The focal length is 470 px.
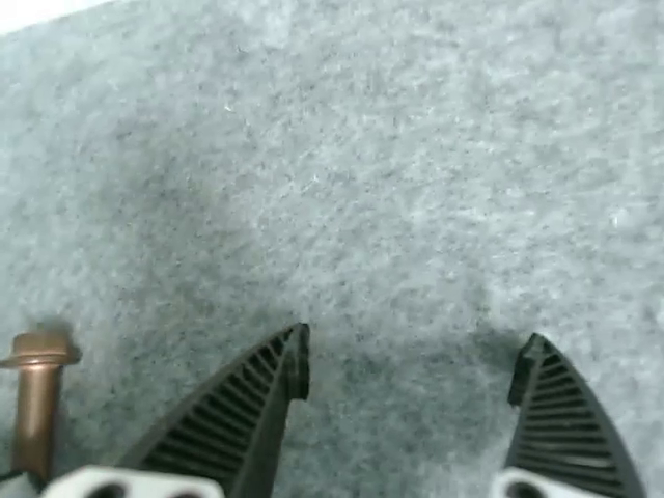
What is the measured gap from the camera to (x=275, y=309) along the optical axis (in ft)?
0.451

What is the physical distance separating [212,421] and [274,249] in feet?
0.208

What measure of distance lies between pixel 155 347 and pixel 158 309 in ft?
0.037

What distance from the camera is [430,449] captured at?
4.63 inches

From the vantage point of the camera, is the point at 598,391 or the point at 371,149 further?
the point at 371,149

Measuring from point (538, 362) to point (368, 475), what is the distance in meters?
0.051

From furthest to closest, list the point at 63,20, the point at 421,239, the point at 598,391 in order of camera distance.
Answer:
the point at 63,20 > the point at 421,239 > the point at 598,391

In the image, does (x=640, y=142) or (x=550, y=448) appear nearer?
(x=550, y=448)

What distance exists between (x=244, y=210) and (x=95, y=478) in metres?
0.093

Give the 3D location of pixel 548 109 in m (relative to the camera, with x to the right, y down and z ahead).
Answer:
(0.061, -0.042, 0.140)

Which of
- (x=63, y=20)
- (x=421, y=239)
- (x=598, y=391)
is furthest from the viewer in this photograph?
(x=63, y=20)

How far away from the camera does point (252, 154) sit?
156 millimetres

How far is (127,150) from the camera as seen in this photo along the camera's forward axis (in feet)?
0.549

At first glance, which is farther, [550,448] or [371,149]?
[371,149]

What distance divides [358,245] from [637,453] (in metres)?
0.086

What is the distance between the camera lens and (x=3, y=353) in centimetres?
15.1

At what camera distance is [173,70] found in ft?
0.573

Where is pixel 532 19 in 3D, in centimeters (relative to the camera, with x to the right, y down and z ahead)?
(6.0, -7.4, 15.1)

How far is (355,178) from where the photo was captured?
0.146 metres

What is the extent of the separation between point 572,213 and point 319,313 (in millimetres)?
76

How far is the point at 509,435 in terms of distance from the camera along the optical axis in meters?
0.115

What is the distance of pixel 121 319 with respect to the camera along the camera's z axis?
147 millimetres

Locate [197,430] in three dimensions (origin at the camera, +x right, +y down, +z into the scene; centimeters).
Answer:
(-2.7, 3.3, 8.7)
